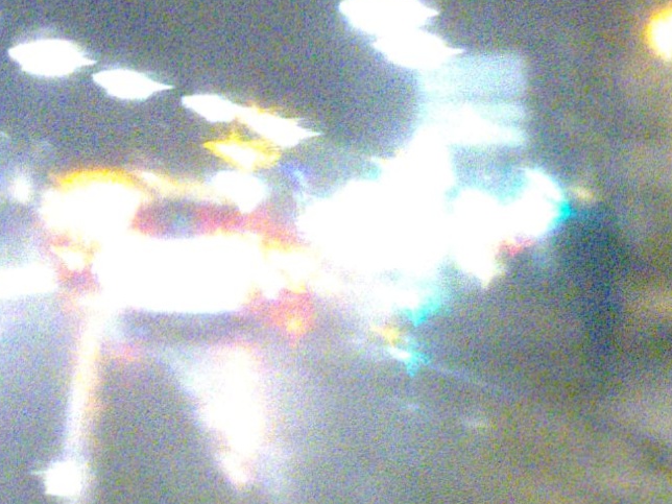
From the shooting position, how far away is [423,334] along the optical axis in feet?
231

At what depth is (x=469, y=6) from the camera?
61.2 metres

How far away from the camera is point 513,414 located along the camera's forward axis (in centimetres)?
6125

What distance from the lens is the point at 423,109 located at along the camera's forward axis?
6141 cm

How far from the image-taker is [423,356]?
201 ft

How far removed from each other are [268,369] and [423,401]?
11783 mm

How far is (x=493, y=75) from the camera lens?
201 ft

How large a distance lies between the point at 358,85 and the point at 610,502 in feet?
137

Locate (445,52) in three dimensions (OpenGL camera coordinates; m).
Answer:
(1.86, 3.39, -61.48)

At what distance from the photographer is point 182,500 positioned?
20.2 meters

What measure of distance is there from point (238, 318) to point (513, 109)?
12.5 meters

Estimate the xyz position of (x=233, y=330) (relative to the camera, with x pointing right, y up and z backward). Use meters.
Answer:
(-1.44, -1.08, -49.93)

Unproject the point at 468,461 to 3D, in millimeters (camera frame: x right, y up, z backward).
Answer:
(2251, -3562, -61409)

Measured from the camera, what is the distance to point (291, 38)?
61.4 metres

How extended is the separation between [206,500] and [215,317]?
29628 millimetres

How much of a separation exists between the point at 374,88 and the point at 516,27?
32.1 feet

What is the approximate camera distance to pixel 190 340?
49.9 meters
